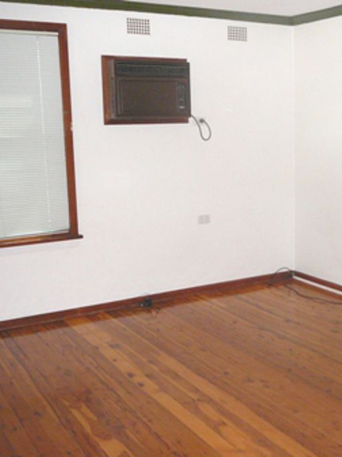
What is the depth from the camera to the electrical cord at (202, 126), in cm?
539.0
